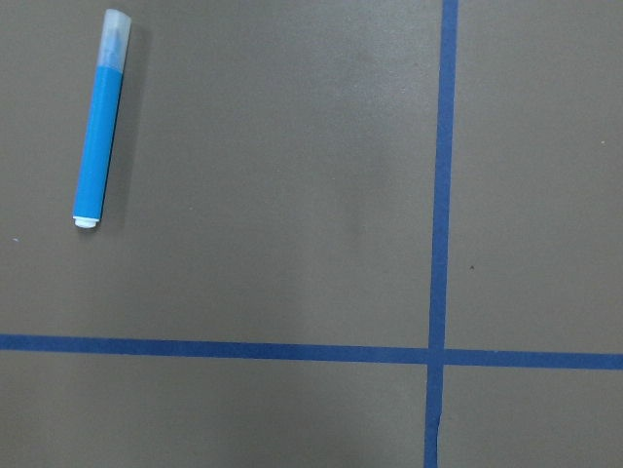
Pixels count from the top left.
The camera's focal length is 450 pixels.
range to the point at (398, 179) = 11 in.
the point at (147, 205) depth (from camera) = 11 in.
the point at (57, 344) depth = 11 in.
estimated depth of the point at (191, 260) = 11 in.
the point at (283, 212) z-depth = 11 in.
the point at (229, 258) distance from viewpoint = 11 in.
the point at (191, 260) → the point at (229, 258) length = 1 in.
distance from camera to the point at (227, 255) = 11 in.
